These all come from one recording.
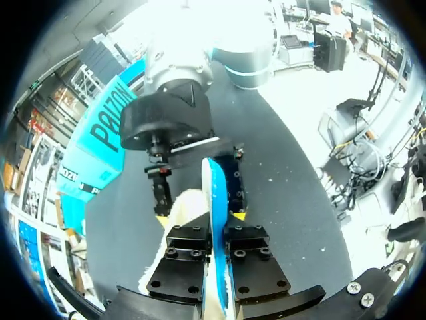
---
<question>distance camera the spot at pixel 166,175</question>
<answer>Maybe 18.5 cm.</answer>
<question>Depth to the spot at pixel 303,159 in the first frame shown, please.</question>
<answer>It's about 17.9 cm away.</answer>
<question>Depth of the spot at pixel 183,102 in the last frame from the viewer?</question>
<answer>Estimated at 10.7 cm.</answer>
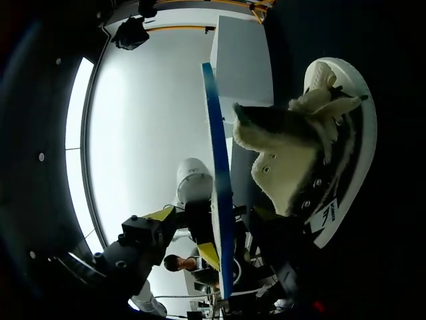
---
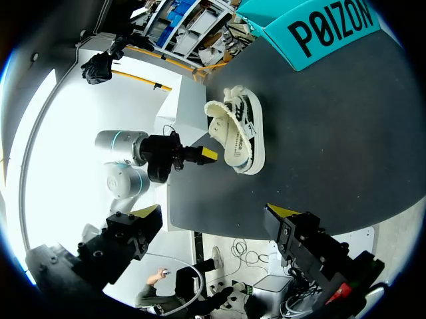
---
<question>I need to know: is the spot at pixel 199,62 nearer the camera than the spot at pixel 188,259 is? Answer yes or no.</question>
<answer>no</answer>
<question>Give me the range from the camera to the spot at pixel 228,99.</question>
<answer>The spot at pixel 228,99 sits about 34.3 cm away.</answer>
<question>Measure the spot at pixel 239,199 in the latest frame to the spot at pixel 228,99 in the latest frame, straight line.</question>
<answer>That's roughly 26.6 cm.</answer>
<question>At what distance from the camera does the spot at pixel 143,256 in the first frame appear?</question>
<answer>Somewhere near 19.1 cm.</answer>
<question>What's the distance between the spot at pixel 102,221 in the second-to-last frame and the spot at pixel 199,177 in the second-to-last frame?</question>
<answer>Close to 227.1 cm.</answer>
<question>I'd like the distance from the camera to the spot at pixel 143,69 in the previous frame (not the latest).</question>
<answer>About 132.9 cm from the camera.</answer>
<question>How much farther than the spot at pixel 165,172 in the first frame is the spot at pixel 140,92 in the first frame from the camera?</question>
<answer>Around 31.5 cm deeper.</answer>
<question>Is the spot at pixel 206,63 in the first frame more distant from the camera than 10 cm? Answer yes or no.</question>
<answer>yes</answer>
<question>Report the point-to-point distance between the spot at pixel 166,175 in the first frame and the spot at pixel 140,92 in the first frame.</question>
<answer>Roughly 52.8 cm in a straight line.</answer>
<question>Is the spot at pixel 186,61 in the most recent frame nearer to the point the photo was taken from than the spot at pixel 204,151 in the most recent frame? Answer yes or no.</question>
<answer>no</answer>
